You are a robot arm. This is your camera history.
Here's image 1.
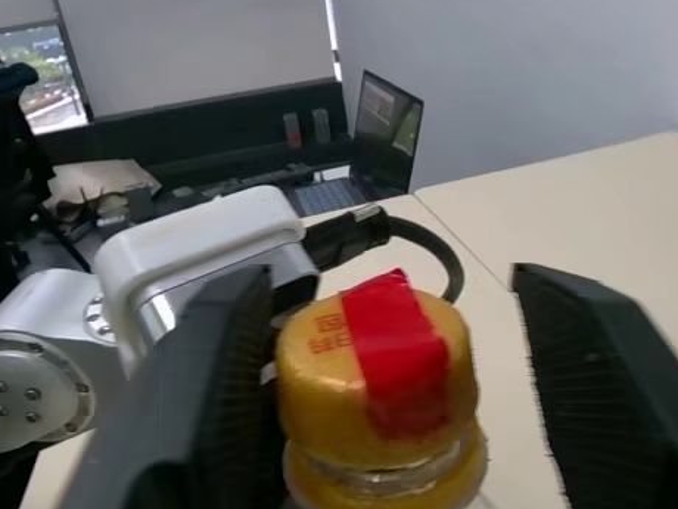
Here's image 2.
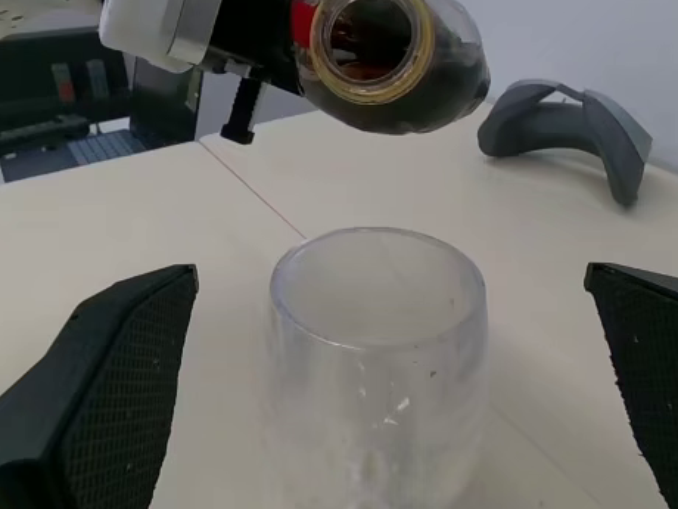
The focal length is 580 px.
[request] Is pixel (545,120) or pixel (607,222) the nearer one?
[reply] The nearer one is pixel (607,222).
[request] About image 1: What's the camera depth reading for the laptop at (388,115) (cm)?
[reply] Maybe 95.2 centimeters.
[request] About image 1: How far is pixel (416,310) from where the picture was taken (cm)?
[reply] 8.7 centimeters, roughly.
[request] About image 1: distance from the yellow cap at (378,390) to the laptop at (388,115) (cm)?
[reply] Somewhere around 91.3 centimeters.
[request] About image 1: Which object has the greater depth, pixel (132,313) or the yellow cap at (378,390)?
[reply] Pixel (132,313).
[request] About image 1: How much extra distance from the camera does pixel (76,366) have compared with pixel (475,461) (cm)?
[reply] Pixel (76,366) sits 12.7 centimeters further back.
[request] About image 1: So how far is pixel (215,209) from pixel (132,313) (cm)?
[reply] Roughly 3.0 centimeters in a straight line.
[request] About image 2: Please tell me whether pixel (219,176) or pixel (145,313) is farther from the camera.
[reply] I'd go with pixel (219,176).
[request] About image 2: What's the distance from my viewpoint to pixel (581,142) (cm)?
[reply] Approximately 62.4 centimeters.
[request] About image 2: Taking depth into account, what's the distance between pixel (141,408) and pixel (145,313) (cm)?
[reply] Roughly 1.2 centimeters.
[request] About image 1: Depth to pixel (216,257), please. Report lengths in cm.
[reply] Depth: 13.0 centimeters.
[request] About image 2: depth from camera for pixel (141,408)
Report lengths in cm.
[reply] 7.5 centimeters, roughly.
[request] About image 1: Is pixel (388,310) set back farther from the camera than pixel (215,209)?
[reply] No
